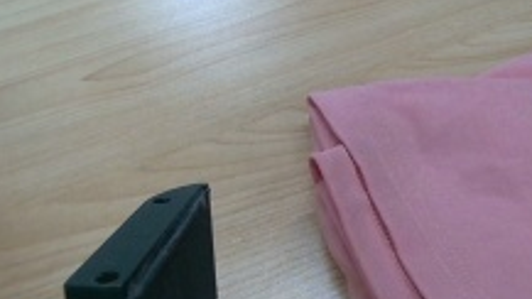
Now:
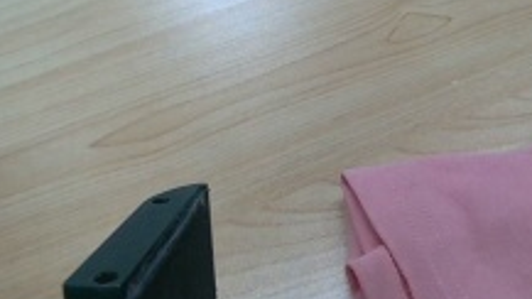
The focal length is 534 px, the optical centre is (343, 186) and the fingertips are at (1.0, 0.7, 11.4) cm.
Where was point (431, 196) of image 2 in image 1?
[384, 110]
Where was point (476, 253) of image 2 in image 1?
[422, 154]
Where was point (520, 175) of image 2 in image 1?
[461, 92]
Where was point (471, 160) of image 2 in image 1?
[420, 82]
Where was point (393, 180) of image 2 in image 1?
[352, 98]
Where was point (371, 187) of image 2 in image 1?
[333, 104]
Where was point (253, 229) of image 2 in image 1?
[229, 146]
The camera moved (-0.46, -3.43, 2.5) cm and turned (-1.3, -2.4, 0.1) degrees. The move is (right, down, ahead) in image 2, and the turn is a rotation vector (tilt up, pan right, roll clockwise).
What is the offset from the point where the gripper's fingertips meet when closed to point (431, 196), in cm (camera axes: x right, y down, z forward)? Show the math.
In image 1: (384, 110)
Lens distortion: small
Corrected for the turn = (384, 110) rotated by (1.3, 2.4, -0.1) degrees = (407, 97)
Parallax in y = 97 − 196 = -99 px
Pixels from centre = 97 − 186 = -89 px
Depth = (focal length × move down − pixels from centre × move ahead) ÷ parallax = (534 × (-3.43) − (-89) × 2.5) ÷ (-99) = (-1831.62 − (-222.5)) ÷ (-99) = -1609.12 ÷ (-99) = 16.3 cm
Right of the camera = (x − centre x) × depth ÷ focal length = (431 − 343) × 16.3 ÷ 534 = 2.7 cm
Down from the camera = (y − centre y) × depth ÷ focal length = (196 − 186) × 16.3 ÷ 534 = 0.3 cm
Offset = (right, down, depth) − fingertips = (2.7, 0.3, 16.3) − (1.0, 0.7, 11.4) = (1.7, -0.4, 4.9) cm
Would closing now pinch that exact spot? no
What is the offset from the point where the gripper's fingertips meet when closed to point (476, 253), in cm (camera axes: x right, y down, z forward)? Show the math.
In image 1: (422, 154)
Lens distortion: small
Corrected for the turn = (422, 154) rotated by (1.3, 2.4, -0.1) degrees = (445, 141)
Parallax in y = 141 − 253 = -112 px
Pixels from centre = 141 − 186 = -45 px
Depth = (focal length × move down − pixels from centre × move ahead) ÷ parallax = (534 × (-3.43) − (-45) × 2.5) ÷ (-112) = (-1831.62 − (-112.5)) ÷ (-112) = -1719.12 ÷ (-112) = 15.3 cm
Right of the camera = (x − centre x) × depth ÷ focal length = (476 − 343) × 15.3 ÷ 534 = 3.8 cm
Down from the camera = (y − centre y) × depth ÷ focal length = (253 − 186) × 15.3 ÷ 534 = 1.9 cm
Offset = (right, down, depth) − fingertips = (3.8, 1.9, 15.3) − (1.0, 0.7, 11.4) = (2.8, 1.2, 3.9) cm
Would closing now pinch that exact spot? no
